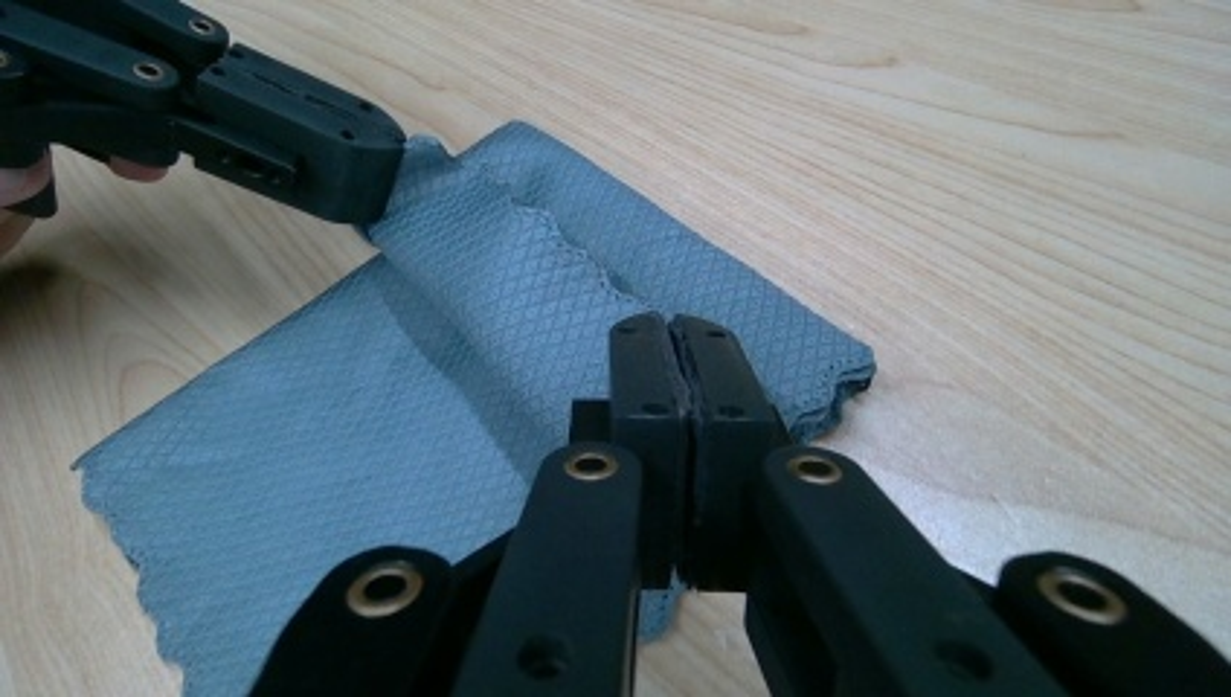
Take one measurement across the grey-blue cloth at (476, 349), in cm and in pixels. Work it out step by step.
Actual size ≈ 15.1 cm
Opposite edges: (106, 516), (710, 244)
Size in pixels = √((710 − 106)² + (516 − 244)²) = 662 px
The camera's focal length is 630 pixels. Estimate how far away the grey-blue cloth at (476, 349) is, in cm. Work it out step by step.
Distance from the camera = focal length × actual size / size in pixels = 630 × 15.1 / 662 = 14.4 cm
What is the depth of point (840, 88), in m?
0.195
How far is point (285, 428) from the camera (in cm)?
15.2
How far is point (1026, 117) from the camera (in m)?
0.177
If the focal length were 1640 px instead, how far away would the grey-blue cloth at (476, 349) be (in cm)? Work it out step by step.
Distance from the camera = focal length × actual size / size in pixels = 1640 × 15.1 / 662 = 37.4 cm
